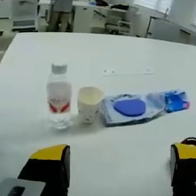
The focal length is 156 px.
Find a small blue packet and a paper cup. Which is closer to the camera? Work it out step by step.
Small blue packet: at (176, 100), depth ≈ 58.1 cm
Paper cup: at (89, 105), depth ≈ 36.1 cm
Comparison: 36.1 < 58.1
Closer to the camera: paper cup
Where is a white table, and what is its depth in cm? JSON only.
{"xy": [122, 68], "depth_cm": 74.5}
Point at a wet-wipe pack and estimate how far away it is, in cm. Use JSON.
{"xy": [128, 108], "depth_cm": 48.6}
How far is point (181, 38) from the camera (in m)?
2.447
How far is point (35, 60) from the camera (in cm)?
63.7
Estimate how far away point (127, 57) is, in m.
0.871
